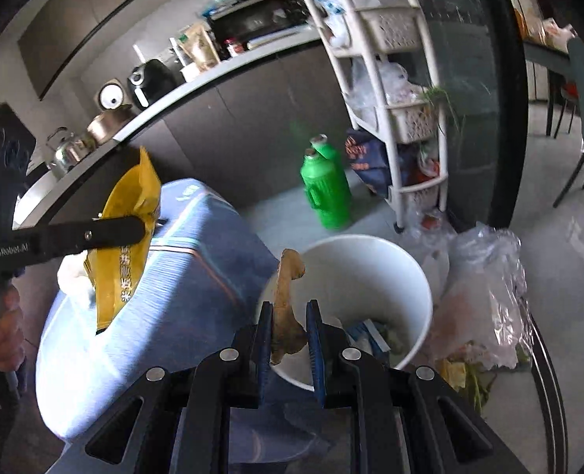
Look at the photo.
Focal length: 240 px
<question>Quick check: how far is pixel (460, 388) from the blue-clothed worktop at (187, 263), in centimeters? Digits only.</question>
<answer>60.8</answer>
<question>How far away from the viewer does the blue-clothed worktop at (187, 263) sit, in centimeters? Digits only.</question>
<answer>23.1</answer>
<question>Which one is more distant from the lens: pixel (213, 345) or pixel (408, 233)?</question>
<answer>pixel (408, 233)</answer>
<question>Length of the straight line joining pixel (408, 233) and pixel (261, 326), in centimeters? Digits only.</question>
<answer>86.1</answer>
<question>If I drew a straight line from pixel (360, 227) to pixel (344, 67), how long would it be, in centimeters? Digits only.</question>
<answer>66.1</answer>
<question>depth from camera for pixel (360, 227)
Use centimeters. Digits only.</question>
<answer>96.4</answer>
